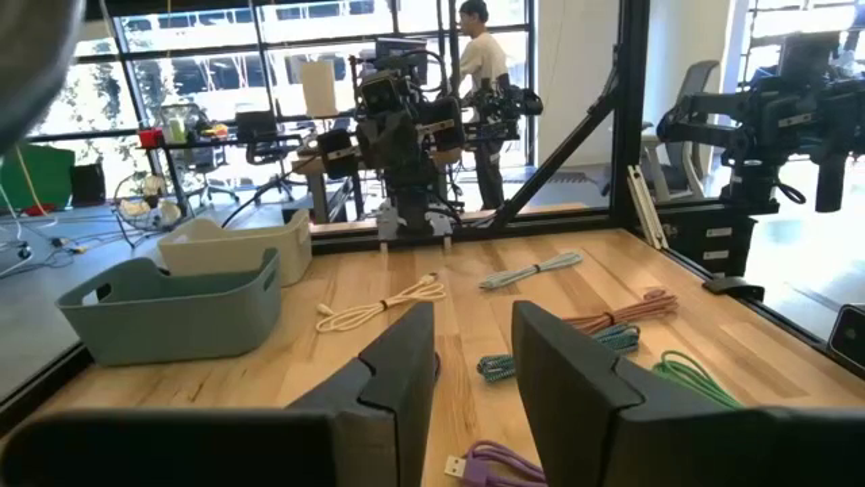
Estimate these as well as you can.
Operator: Approach-axis distance from fingertips to the teal bin at pixel (149, 317), please.
Robot: roughly 28.3 centimetres
Operator: Q: lateral offset of the teal bin at pixel (149, 317) from the end effector's fingertips.
Robot: left: 29.5 centimetres
